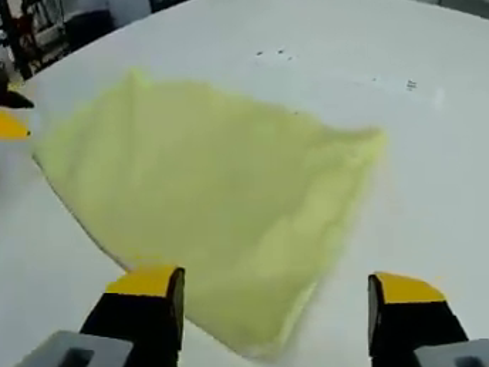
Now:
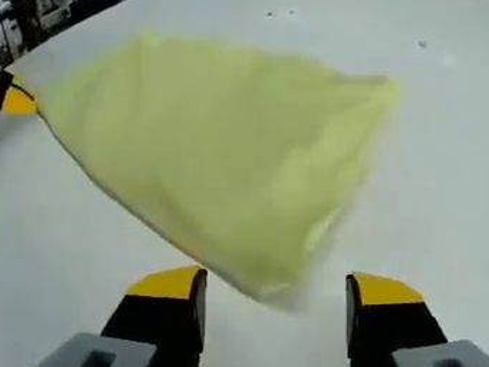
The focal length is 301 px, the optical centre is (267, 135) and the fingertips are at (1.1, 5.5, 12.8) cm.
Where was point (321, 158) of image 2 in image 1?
[308, 220]
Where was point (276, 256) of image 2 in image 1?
[261, 321]
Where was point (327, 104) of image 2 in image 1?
[314, 161]
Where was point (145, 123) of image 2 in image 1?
[137, 179]
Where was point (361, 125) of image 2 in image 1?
[348, 184]
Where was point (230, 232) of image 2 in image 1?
[217, 295]
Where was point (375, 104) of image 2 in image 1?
[363, 160]
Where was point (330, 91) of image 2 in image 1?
[318, 147]
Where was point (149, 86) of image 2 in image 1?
[141, 138]
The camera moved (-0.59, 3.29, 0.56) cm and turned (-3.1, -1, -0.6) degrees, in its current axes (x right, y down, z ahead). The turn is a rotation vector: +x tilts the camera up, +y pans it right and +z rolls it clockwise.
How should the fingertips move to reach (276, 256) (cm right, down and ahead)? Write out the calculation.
Same point in image 1: (261, 321)
Lens distortion: too large to triangulate
Depth ~ 14.7 cm
Right of the camera ~ 0.5 cm
Down from the camera ~ 6.2 cm
Offset = (right, down, depth) - fingertips = (0.5, 6.2, 14.7) - (1.1, 5.5, 12.8) = (-0.6, 0.7, 1.9) cm
Between the fingers? no
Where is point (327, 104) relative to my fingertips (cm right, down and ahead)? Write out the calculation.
Same point in image 1: (314, 161)
Lens distortion: small
Corrected for the turn = (314, 161) rotated by (3.1, 1, 0.6) degrees = (319, 145)
Disparity in y = 145 - 104 = 41 px
Pixels from centre = 145 - 135 = 10 px
Depth = (focal length * move down - pixels from centre * move ahead) / disparity = (301 * 3.29 - 10 * 0.56) / 41 = (990.29 - 5.6) / 41 = 984.69 / 41 = 24.0 cm
Right of the camera = (x - centre x) * depth / focal length = (327 - 267) * 24.0 / 301 = 4.8 cm
Down from the camera = (y - centre y) * depth / focal length = (104 - 135) * 24.0 / 301 = -2.5 cm
Offset = (right, down, depth) - fingertips = (4.8, -2.5, 24.0) - (1.1, 5.5, 12.8) = (3.7, -8.0, 11.2) cm
Between the fingers? no
